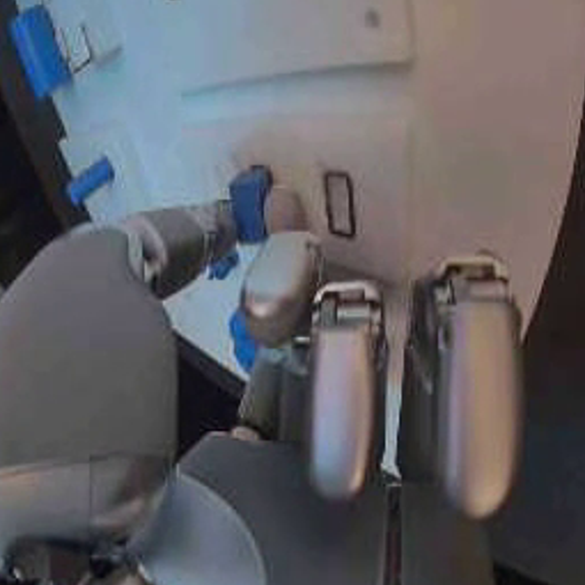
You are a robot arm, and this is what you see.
depth from camera for point [56, 26]
=> ~13.9 centimetres
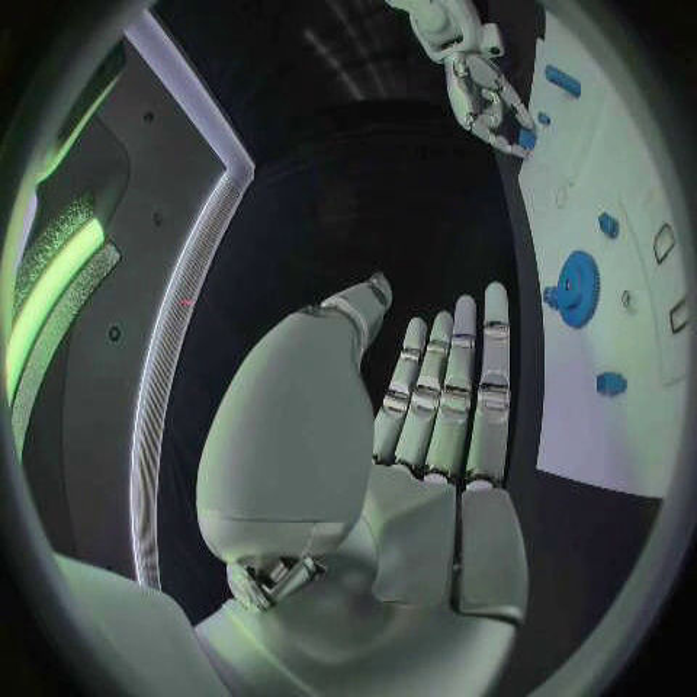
depth from camera for point [179, 421]
=> ~78.3 centimetres
